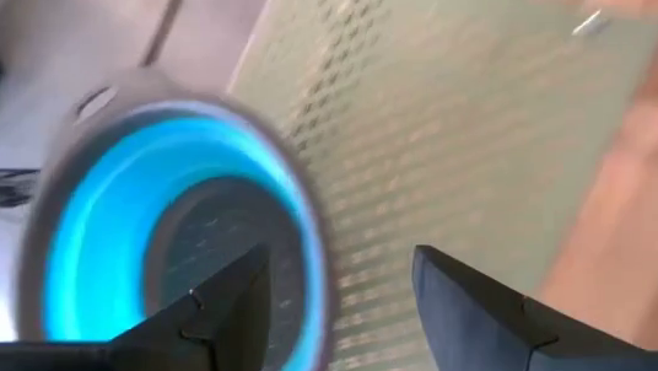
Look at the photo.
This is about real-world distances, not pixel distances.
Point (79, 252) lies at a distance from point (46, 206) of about 3.5 cm.
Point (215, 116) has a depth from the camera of 19.2 cm.
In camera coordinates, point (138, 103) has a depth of 20.8 cm.
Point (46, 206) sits 22.5 cm from the camera.
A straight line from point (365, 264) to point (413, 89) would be 10.8 cm long.
